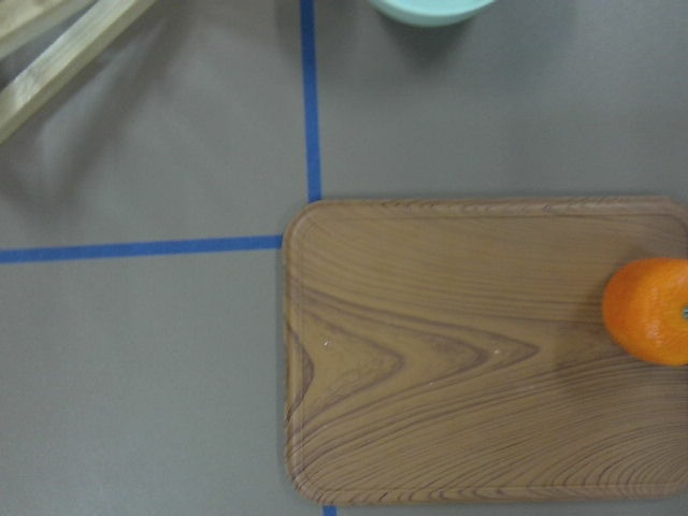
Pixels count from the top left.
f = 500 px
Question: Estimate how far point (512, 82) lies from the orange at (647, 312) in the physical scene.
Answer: ~187 millimetres

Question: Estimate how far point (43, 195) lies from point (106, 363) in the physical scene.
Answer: ~133 millimetres

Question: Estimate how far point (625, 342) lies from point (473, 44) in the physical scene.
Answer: ~236 millimetres

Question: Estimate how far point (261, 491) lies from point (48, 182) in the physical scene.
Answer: ~277 millimetres

